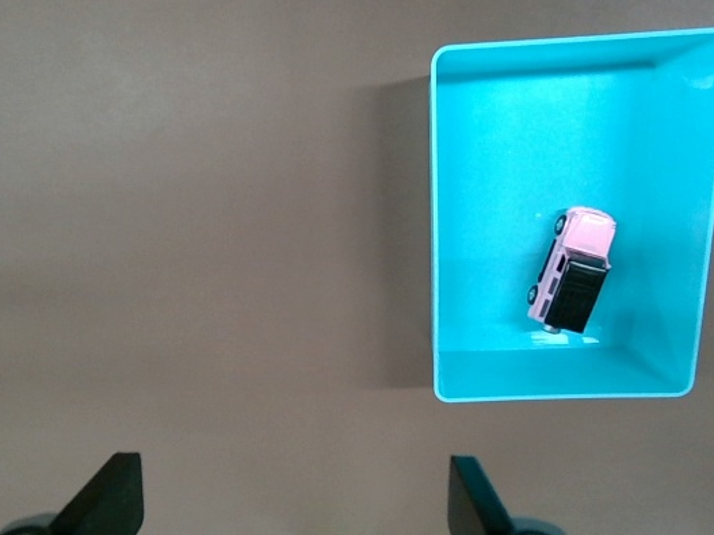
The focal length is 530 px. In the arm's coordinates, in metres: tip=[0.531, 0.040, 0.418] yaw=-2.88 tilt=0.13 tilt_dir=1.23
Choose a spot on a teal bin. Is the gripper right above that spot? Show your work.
Teal bin: pixel (481, 214)
Where the gripper would land: (348, 252)
Error right in the picture ≈ 0.130 m
Error up in the picture ≈ 0.039 m
Picture right, in the arm's axes = (cos(yaw), sin(yaw)) = (cos(-2.88), sin(-2.88)) = (-0.966, -0.259)
Picture up, in the arm's axes = (-sin(yaw), cos(yaw)) = (0.259, -0.966)
Move = error right * picture right + error up * picture up = 0.130 * (-0.966, -0.259) + 0.039 * (0.259, -0.966) = (-0.115, -0.071) m
New position = tip + move = (0.531, 0.040) + (-0.115, -0.071) = (0.416, -0.031) m
Length of the move = sqrt((-0.115)^2 + (-0.071)^2) = 0.135 m
Lined up (within 0.02 m)? 0.135 >= 0.02, so no
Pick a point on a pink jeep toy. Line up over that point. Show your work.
Pink jeep toy: pixel (572, 268)
Where the gripper would land: (348, 252)
Error right in the picture ≈ 0.207 m
Error up in the picture ≈ -0.007 m
Picture right, in the arm's axes = (cos(yaw), sin(yaw)) = (cos(-2.88), sin(-2.88)) = (-0.966, -0.259)
Picture up, in the arm's axes = (-sin(yaw), cos(yaw)) = (0.259, -0.966)
Move = error right * picture right + error up * picture up = 0.207 * (-0.966, -0.259) + (-0.007) * (0.259, -0.966) = (-0.202, -0.047) m
New position = tip + move = (0.531, 0.040) + (-0.202, -0.047) = (0.329, -0.007) m
Length of the move = sqrt((-0.202)^2 + (-0.047)^2) = 0.207 m
Lined up to begin with (within 0.02 m)? 0.207 >= 0.02, so no
